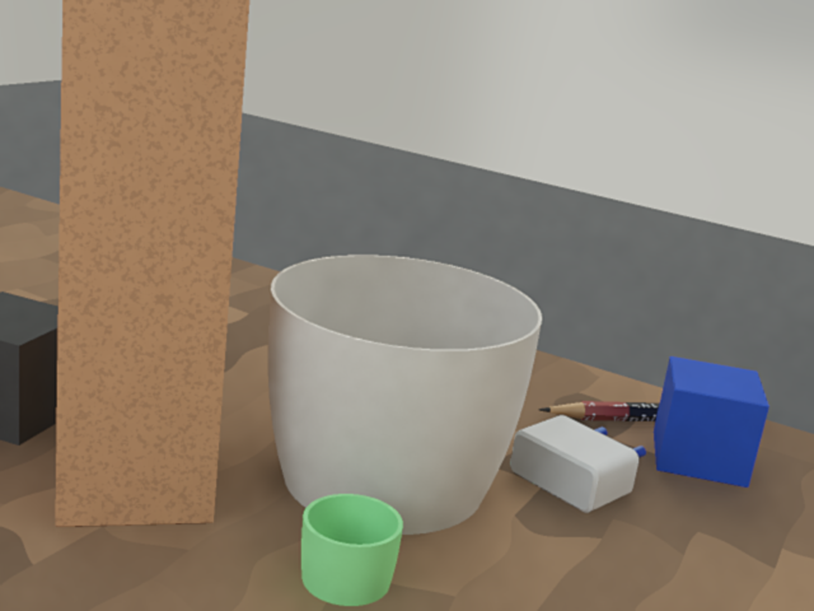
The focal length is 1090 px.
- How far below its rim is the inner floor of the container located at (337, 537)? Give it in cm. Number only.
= 1.8
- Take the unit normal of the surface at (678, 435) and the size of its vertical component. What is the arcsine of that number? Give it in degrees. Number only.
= 0
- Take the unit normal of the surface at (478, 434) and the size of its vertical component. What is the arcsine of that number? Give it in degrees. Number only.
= 7
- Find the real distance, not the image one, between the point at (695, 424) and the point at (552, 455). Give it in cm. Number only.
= 6.5
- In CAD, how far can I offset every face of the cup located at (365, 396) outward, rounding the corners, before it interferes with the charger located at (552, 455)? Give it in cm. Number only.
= 1.0
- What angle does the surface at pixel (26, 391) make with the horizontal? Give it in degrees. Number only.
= 90
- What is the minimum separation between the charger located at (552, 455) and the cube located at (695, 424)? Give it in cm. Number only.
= 0.8
